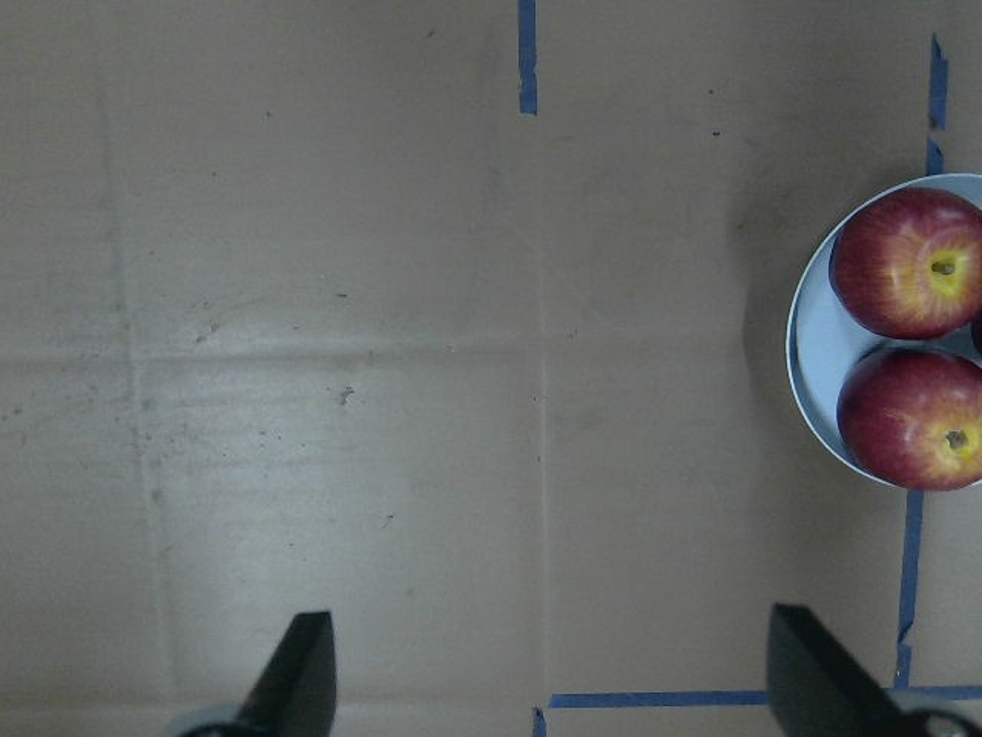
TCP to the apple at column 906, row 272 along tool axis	0.201 m
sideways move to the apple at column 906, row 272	0.189 m right
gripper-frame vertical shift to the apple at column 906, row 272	0.086 m up
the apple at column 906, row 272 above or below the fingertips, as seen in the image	above
